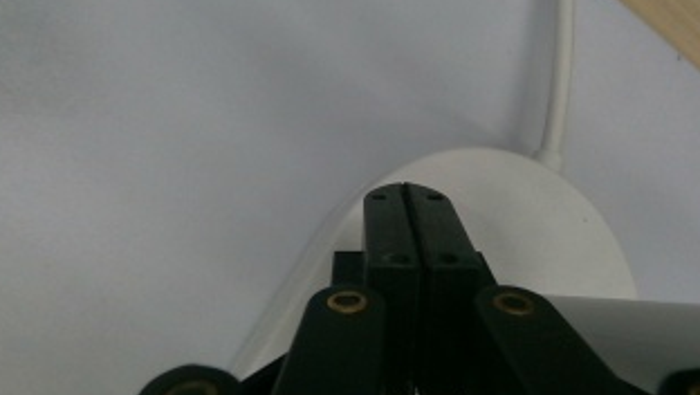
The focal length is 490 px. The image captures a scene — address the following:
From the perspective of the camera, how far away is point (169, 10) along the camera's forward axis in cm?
14.9

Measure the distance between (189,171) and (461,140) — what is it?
0.091 meters

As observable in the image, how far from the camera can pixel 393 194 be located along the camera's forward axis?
0.345 ft

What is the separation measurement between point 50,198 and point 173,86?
46 millimetres

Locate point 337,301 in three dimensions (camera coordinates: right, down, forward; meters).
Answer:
(-0.002, 0.015, 0.072)

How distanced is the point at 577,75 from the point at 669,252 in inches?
3.06

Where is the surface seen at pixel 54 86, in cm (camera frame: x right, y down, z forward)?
(-8.4, -3.2, 13.8)

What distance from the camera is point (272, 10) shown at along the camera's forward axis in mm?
158

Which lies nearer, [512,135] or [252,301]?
[252,301]

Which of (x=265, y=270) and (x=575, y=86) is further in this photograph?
(x=575, y=86)

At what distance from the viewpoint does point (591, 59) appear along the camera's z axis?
19.2 cm

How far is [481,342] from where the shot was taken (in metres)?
0.068

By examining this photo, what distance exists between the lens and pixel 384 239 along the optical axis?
8.3cm

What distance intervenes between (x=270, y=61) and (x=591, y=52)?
12.9 centimetres

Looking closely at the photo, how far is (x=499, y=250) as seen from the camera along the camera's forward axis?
13.6 cm

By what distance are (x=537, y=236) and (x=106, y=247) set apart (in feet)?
0.399

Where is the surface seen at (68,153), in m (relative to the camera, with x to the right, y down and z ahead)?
(-0.079, -0.012, 0.136)

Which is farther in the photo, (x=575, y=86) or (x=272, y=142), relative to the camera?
(x=575, y=86)

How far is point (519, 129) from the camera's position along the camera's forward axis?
0.582 feet

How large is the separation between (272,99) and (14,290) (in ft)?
0.289

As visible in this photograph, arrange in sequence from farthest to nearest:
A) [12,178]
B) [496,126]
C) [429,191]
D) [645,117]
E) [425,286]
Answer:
[645,117] → [496,126] → [12,178] → [429,191] → [425,286]

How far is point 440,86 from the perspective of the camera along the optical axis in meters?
0.171

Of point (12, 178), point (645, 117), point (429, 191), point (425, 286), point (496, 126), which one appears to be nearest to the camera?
point (425, 286)
